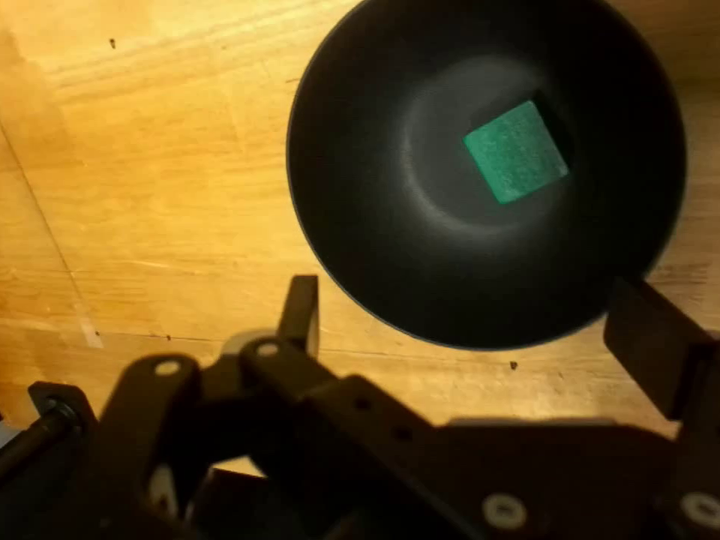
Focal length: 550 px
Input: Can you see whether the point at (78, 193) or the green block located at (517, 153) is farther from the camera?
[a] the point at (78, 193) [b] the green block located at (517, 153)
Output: [a] the point at (78, 193)
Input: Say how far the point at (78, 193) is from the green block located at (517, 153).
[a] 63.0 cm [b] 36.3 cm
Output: [b] 36.3 cm
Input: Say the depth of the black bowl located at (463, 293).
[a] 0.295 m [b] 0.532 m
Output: [a] 0.295 m
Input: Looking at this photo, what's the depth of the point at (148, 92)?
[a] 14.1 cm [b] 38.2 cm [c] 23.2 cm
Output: [b] 38.2 cm
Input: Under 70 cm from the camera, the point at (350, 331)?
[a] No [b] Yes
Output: [b] Yes
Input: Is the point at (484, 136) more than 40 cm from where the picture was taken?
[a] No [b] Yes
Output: [a] No
